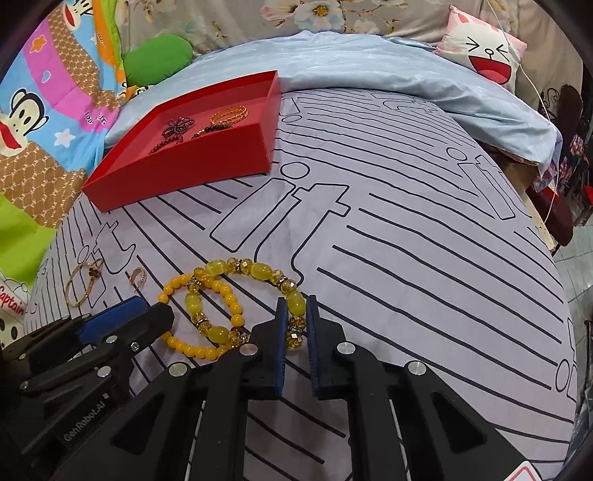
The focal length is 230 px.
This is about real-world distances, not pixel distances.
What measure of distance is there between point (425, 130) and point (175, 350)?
324mm

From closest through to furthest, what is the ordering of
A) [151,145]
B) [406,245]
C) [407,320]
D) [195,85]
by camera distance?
[407,320] → [406,245] → [151,145] → [195,85]

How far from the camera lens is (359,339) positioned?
0.111 metres

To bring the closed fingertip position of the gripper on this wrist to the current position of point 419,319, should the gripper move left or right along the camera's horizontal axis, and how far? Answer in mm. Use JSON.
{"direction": "right", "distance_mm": 67}

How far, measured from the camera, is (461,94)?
0.271 m

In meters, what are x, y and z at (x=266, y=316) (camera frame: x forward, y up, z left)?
(0.125, -0.038, 0.018)

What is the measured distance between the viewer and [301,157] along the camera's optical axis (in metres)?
0.202

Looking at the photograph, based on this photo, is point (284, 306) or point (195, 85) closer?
point (284, 306)

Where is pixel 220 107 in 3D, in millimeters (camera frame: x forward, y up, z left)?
(328, 247, 134)

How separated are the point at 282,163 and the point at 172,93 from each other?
0.440 m

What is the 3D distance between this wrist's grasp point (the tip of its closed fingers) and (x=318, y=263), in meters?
0.032

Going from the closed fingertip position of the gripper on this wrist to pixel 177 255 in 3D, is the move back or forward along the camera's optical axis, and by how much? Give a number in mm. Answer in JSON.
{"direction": "forward", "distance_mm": 29}

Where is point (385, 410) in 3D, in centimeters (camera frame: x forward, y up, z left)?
(4.8, -4.4, -2.4)

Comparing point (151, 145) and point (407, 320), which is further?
point (151, 145)

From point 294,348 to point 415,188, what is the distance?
0.488 ft

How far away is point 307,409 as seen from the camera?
9.4 cm

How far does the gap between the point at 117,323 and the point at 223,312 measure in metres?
0.074

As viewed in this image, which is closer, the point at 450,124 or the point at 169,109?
the point at 450,124

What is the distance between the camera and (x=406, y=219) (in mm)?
148

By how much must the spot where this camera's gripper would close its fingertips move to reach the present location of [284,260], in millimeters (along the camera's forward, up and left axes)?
(15, 29, 9)

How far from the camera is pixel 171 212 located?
0.186 meters

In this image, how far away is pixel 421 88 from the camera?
284mm

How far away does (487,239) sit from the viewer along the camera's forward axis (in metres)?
0.128

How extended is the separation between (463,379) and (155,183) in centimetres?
29.0

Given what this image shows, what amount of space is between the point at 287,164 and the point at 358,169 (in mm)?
64

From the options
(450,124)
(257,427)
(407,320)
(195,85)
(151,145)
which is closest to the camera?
(257,427)

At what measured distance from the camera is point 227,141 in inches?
6.42
